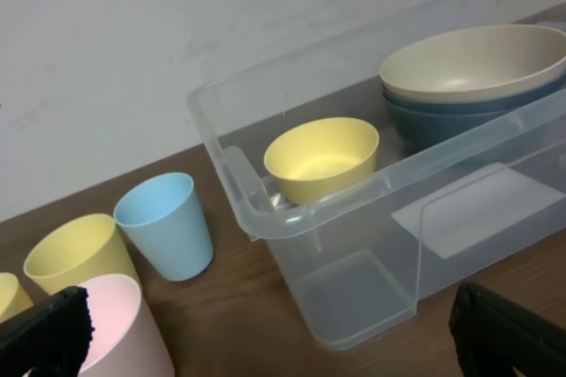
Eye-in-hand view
Operator: Tell me the sideways distance I'd have to cover to line up with the yellow cup at pixel <319, 158>. Tell me briefly.
Robot: 6.5 centimetres to the right, approximately.
Operator: Where's the pink cup at pixel <128, 355> relative to you, gripper frame, all three ways? Answer in a sentence.
Robot: Travel 7.7 centimetres to the left, 12.1 centimetres down and 7.8 centimetres forward.
Operator: gripper has to go left to reach the blue-grey bowl at pixel <489, 106>?
Robot: no
Operator: How far forward, along the gripper's axis, is the yellow cup at pixel <319, 158> from the tips of the jaws? Tell me briefly.
Robot: 33.6 centimetres ahead.
Operator: The blue-grey bowl at pixel <489, 106> — how far ahead of the fingertips along the approach axis? Tell me briefly.
Robot: 23.3 centimetres from the fingertips.
